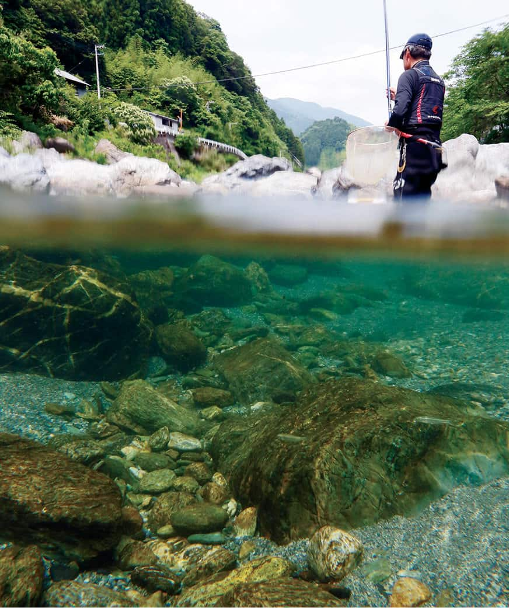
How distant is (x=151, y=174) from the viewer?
12312 millimetres

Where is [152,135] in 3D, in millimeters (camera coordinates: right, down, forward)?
(-7415, -12169, 25609)

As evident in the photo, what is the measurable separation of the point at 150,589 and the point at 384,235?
6.85m

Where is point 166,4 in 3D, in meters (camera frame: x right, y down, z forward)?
(-12.33, -41.74, 49.31)

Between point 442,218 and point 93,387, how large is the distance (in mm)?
7021

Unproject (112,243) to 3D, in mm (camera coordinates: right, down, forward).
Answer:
(-3735, -1580, 9297)

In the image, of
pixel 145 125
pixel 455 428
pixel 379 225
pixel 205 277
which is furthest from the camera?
pixel 145 125

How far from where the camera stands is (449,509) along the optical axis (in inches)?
126

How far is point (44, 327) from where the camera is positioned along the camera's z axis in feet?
20.4

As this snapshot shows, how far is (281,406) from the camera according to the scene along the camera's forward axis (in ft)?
17.8

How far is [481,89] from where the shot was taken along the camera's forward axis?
24.6 metres

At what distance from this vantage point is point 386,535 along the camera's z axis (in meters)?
3.01

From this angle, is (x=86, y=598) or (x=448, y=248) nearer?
(x=86, y=598)

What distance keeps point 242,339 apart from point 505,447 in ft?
17.9

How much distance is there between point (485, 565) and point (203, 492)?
8.39 feet

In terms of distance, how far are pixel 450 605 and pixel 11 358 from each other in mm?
6687

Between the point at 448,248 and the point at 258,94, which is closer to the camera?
the point at 448,248

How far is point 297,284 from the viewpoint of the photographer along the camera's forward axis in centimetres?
1067

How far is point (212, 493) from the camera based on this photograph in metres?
3.75

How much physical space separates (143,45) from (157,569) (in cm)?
5767

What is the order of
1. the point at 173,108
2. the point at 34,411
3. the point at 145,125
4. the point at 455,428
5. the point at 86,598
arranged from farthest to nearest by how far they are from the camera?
the point at 173,108 → the point at 145,125 → the point at 34,411 → the point at 455,428 → the point at 86,598

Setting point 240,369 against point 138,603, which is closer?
point 138,603

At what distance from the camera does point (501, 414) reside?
17.4 ft
